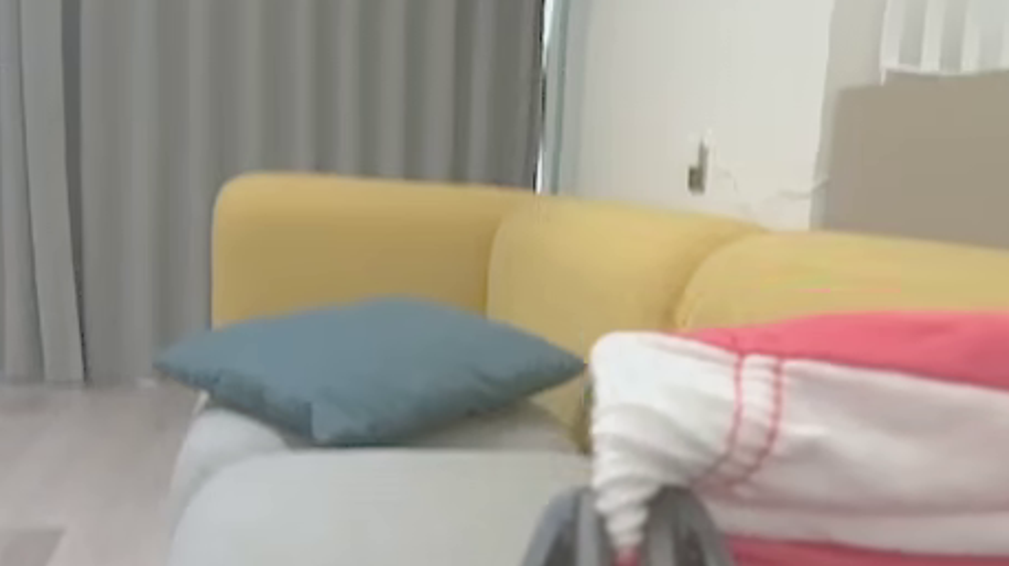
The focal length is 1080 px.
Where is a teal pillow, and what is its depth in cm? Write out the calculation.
Location: (360, 373)
Endpoints: (213, 398), (551, 345)
Span in pixels = √((551 - 213)² + (398 - 345)²) = 342 px
Real span ≈ 49.2 cm
Depth = focal length · real span / span in pixels = 1080 · 49.2 / 342 = 155.4 cm
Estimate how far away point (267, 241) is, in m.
2.531
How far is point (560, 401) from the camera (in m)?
1.772
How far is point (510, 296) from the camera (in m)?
2.332
